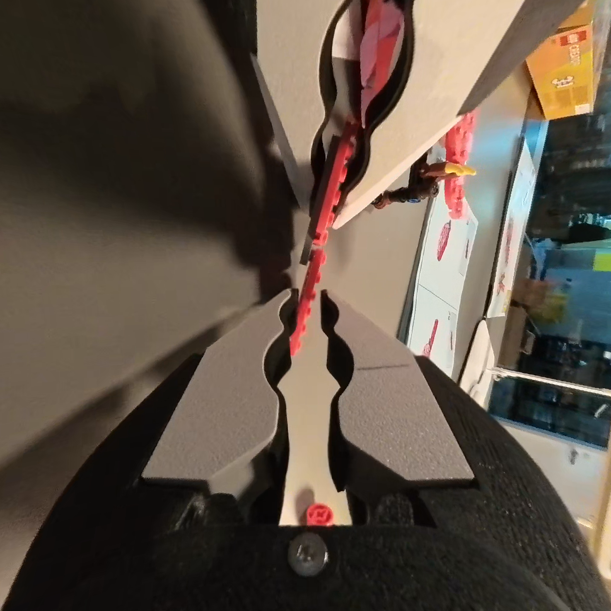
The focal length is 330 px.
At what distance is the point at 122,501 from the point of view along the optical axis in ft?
0.195

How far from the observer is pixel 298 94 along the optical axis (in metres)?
0.104

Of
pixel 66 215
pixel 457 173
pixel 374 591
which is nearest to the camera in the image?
pixel 374 591

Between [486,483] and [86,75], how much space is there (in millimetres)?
131

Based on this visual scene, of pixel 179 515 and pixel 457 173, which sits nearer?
pixel 179 515

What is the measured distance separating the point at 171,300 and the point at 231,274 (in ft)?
0.084

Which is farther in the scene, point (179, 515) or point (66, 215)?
point (66, 215)

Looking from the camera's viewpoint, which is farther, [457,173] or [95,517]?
[457,173]

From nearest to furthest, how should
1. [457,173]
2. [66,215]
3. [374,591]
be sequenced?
[374,591], [66,215], [457,173]

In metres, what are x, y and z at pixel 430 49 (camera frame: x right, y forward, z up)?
(0.032, 0.089, 0.065)

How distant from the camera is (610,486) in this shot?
0.324m

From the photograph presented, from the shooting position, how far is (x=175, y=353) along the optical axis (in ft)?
0.377

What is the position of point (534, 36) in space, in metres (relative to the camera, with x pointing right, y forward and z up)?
(0.055, 0.083, 0.065)

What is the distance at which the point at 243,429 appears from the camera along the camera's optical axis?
0.240 ft

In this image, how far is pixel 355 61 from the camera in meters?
0.168

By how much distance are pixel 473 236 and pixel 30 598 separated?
0.386 m

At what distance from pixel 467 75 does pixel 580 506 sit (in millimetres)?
4364

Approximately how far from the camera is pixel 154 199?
0.104m

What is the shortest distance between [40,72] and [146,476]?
0.094m

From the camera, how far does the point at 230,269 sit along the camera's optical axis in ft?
0.420

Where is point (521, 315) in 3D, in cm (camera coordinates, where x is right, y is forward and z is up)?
(169.5, 259.0, -9.0)

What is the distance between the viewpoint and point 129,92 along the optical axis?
0.315 feet
